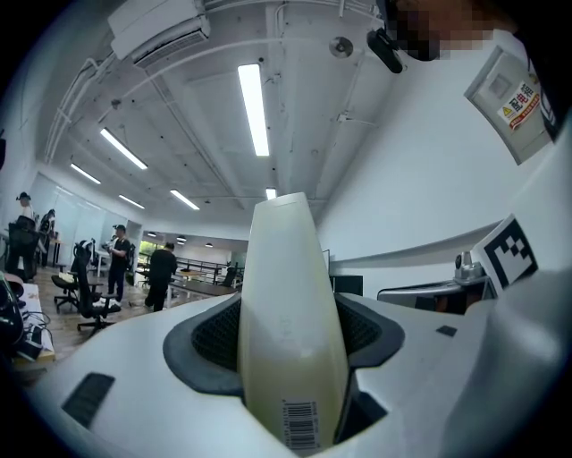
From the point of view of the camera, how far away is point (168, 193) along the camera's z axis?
4138 mm

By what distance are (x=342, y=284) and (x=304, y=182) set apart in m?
2.506

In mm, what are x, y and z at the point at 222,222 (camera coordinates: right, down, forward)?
(-2384, -213, 4824)

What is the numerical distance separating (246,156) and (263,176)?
0.722 meters

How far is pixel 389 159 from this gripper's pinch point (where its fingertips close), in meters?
1.732

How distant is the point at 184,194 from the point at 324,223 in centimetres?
506.9

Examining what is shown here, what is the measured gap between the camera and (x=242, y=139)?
222.6 cm

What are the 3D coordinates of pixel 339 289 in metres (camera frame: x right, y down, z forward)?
(0.581, 0.676, 1.354)

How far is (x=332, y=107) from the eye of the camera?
1.438m

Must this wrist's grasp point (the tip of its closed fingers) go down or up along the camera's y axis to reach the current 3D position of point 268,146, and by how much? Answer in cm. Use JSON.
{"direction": "up", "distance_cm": 118.0}

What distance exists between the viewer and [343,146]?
6.248ft

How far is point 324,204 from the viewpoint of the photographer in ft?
12.307

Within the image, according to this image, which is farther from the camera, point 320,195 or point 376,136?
point 320,195

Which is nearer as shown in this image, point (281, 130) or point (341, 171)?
point (281, 130)

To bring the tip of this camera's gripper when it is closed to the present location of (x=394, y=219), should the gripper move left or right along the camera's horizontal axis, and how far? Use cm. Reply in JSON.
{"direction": "right", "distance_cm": 106.6}

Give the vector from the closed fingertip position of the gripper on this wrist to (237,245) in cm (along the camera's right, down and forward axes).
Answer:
(-210.3, 70.4, 546.5)

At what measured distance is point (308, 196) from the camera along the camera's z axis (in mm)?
3688

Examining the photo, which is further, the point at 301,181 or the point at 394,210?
the point at 301,181

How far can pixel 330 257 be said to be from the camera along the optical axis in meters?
3.053

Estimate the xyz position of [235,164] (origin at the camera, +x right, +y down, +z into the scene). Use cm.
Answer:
(-117.8, -148.6, 286.7)

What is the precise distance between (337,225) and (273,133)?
7.078 feet

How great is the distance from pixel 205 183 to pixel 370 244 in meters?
4.538

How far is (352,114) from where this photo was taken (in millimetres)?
1338

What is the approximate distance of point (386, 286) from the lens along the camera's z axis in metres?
1.289

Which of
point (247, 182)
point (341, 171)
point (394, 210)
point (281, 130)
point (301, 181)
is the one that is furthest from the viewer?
point (247, 182)

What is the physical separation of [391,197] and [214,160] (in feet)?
10.810

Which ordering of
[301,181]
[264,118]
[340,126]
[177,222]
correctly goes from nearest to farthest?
[264,118] → [340,126] → [301,181] → [177,222]
